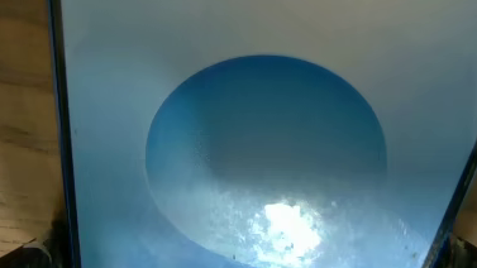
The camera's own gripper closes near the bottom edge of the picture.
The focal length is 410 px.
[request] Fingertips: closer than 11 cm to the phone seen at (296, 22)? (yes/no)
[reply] yes
